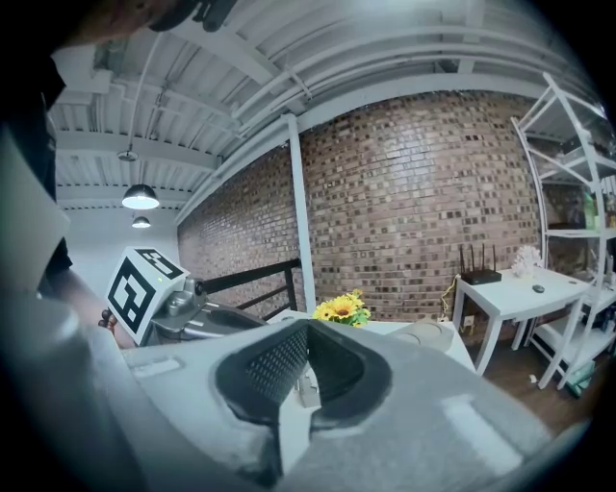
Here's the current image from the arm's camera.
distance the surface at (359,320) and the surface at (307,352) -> about 37 cm
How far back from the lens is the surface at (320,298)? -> about 138 cm
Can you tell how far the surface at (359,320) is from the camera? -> about 41 cm
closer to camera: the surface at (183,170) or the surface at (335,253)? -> the surface at (335,253)
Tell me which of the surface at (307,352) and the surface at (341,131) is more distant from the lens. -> the surface at (341,131)
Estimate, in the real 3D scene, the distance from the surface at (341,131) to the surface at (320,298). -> about 163 cm
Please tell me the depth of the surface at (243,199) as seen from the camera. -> about 187 cm
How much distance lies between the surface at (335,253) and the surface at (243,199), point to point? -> about 146 cm
